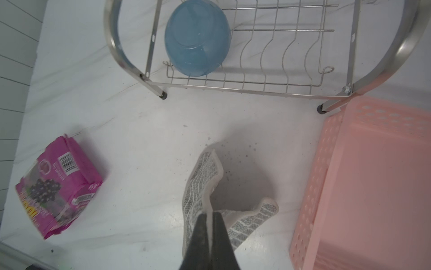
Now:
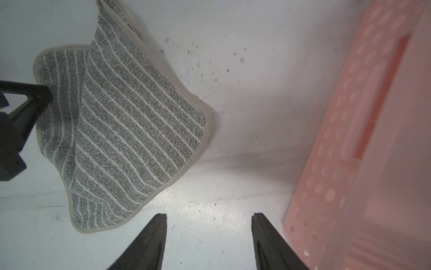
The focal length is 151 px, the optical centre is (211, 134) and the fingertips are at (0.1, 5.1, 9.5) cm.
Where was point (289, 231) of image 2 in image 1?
[292, 257]
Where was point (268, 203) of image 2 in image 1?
[279, 238]
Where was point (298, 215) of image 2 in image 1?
[296, 247]
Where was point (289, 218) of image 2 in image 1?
[292, 249]
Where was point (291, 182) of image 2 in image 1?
[292, 225]
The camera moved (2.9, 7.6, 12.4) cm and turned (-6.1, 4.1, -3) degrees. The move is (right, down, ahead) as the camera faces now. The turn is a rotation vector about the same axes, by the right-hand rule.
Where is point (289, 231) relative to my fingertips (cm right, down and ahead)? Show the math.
In image 1: (292, 257)
Lens distortion: small, but non-square pixels can throw off triangulation
Estimated depth ≈ 14.0 cm
Right of the camera ≈ 7.3 cm
Down from the camera ≈ 8.3 cm
From the fingertips = (right, down, depth) - fingertips = (7.3, 8.3, 14.0) - (0.1, 5.1, 9.5) = (7.2, 3.2, 4.5) cm
Would the fingertips close on that exact spot? no
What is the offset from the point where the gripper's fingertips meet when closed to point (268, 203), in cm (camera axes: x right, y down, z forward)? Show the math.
In image 1: (279, 238)
Lens distortion: small, but non-square pixels can throw off triangulation
Estimated depth ≈ 16.5 cm
Right of the camera ≈ 6.3 cm
Down from the camera ≈ 6.9 cm
From the fingertips = (right, down, depth) - fingertips = (6.3, 6.9, 16.5) - (0.1, 5.1, 9.5) = (6.2, 1.8, 7.0) cm
Would the fingertips close on that exact spot? no
